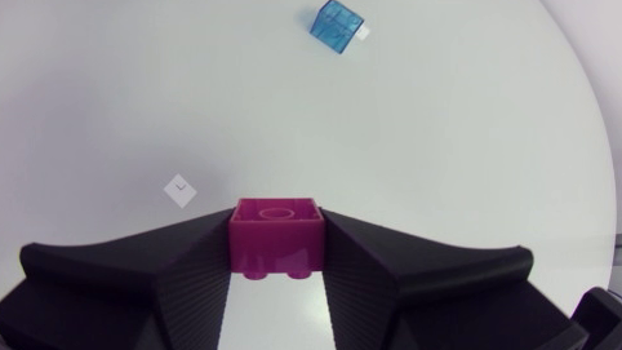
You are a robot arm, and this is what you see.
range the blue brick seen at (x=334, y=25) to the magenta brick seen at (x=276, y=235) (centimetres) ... 16.9
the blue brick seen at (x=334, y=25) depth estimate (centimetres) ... 19.6
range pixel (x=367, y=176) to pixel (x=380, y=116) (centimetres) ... 4.9
